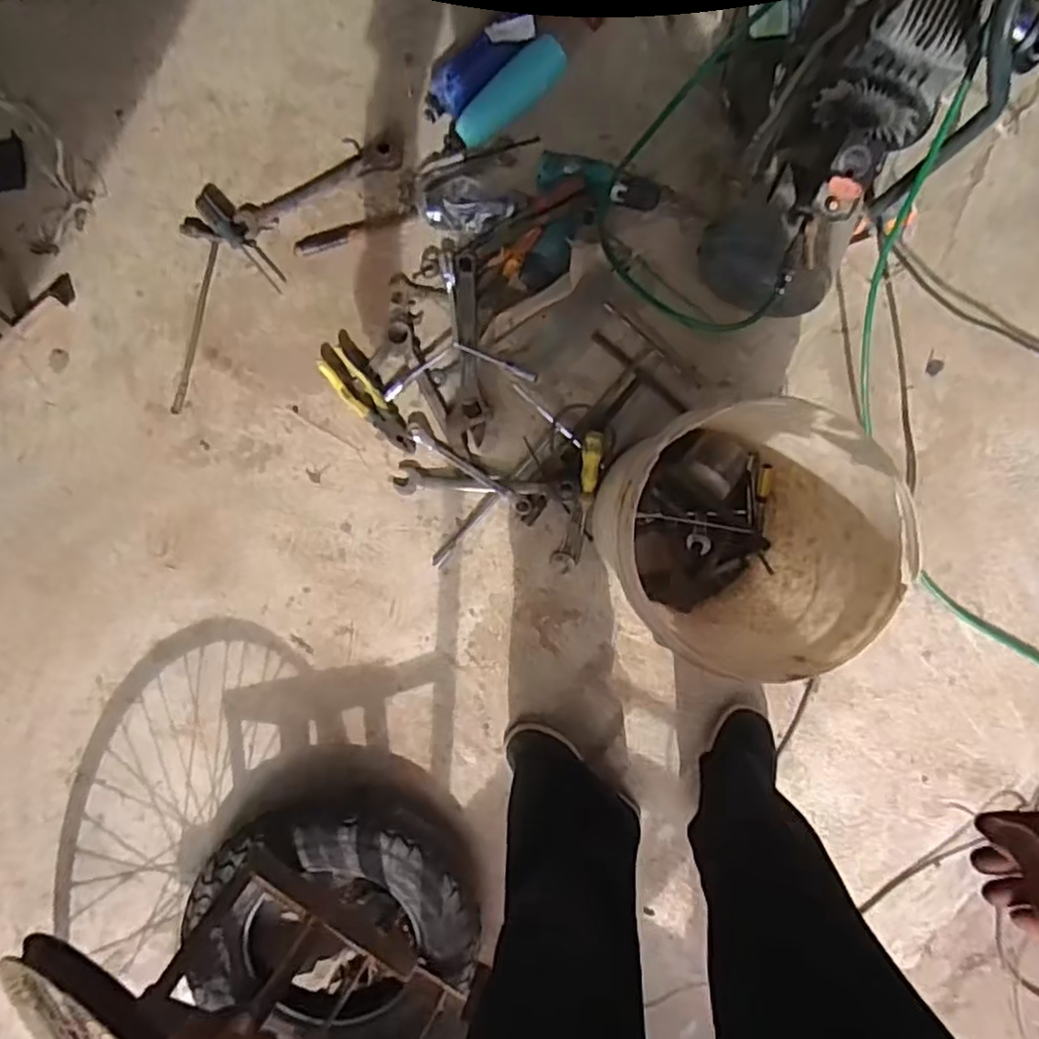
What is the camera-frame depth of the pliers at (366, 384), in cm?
108.3
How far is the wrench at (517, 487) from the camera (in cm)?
107.4
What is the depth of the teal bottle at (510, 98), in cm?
109.0
